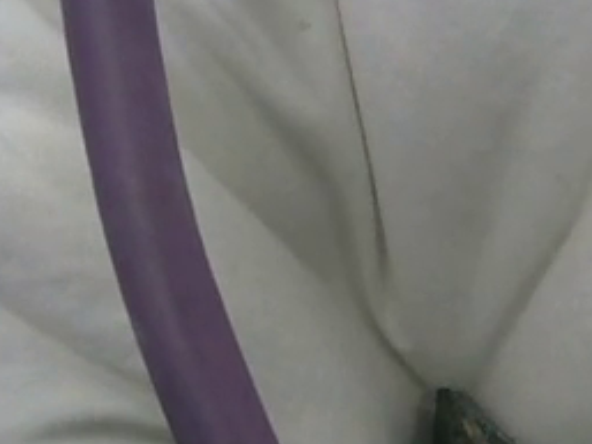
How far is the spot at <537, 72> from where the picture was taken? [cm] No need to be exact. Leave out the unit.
13

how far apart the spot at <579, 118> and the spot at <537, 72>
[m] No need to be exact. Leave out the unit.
0.01

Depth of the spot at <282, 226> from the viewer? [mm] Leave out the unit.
128

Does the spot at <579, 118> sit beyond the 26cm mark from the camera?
no

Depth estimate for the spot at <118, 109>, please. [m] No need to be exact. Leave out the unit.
0.09

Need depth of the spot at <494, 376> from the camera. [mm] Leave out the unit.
142

